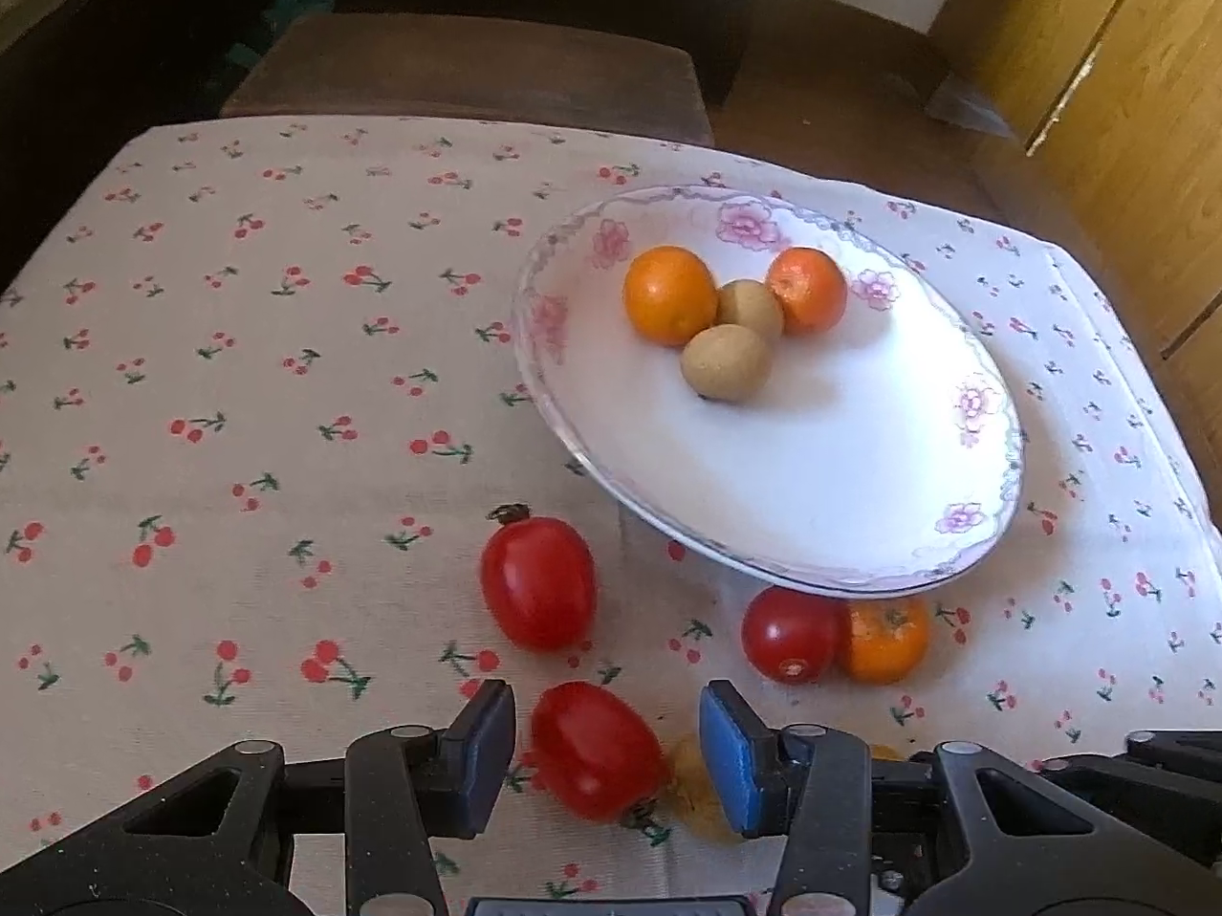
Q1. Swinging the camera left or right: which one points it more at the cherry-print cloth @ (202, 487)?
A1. Left.

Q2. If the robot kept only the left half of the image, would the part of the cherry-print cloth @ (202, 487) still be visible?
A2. Yes.

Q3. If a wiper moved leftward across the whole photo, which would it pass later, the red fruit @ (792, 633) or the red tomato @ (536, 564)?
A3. The red tomato.

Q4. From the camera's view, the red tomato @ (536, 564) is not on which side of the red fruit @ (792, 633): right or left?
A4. Right.

